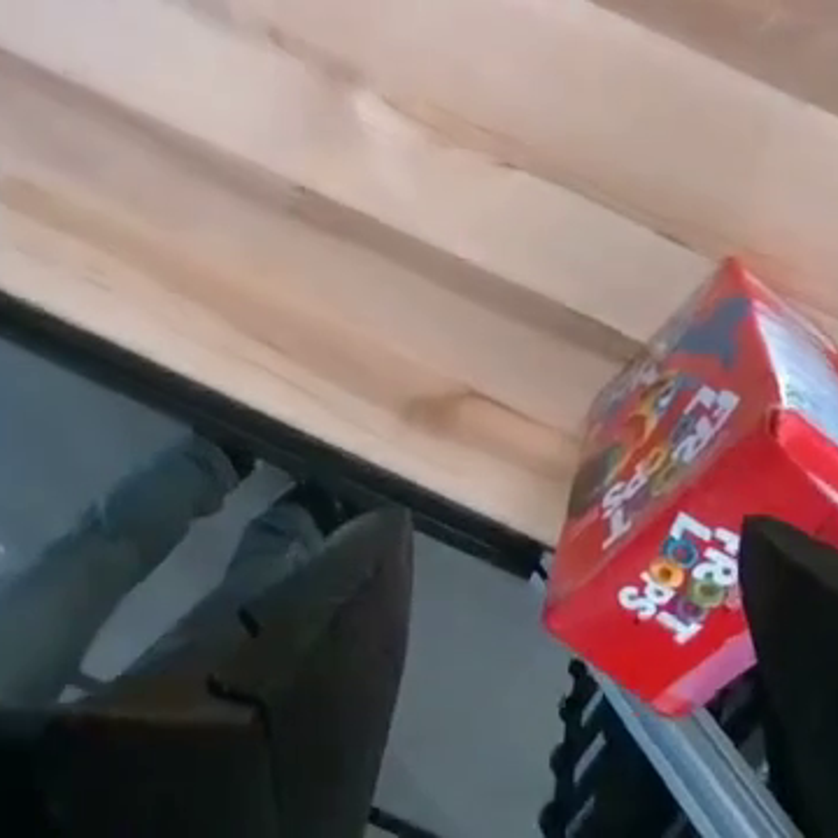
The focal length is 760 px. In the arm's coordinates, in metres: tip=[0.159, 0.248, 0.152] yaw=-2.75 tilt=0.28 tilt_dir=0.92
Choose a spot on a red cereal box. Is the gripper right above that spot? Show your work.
Red cereal box: pixel (732, 434)
Spot straight below the gripper: (659, 243)
Gap right in the picture ≈ 0.023 m
Gap up in the picture ≈ -0.007 m
Picture right, in the arm's axes = (cos(yaw), sin(yaw)) = (cos(-2.75), sin(-2.75)) = (-0.924, -0.382)
Picture up, in the arm's axes = (-sin(yaw), cos(yaw)) = (0.382, -0.924)
Move = gap right × picture right + gap up × picture up = 0.023 × (-0.924, -0.382) + (-0.007) × (0.382, -0.924) = (-0.024, -0.002) m
Goal = tip + move = (0.159, 0.248) + (-0.024, -0.002) = (0.135, 0.246) m
Length of the move = √((-0.024)² + (-0.002)²) = 0.024 m
Lined up (within 0.02 m)? 0.024 ≥ 0.02, so no
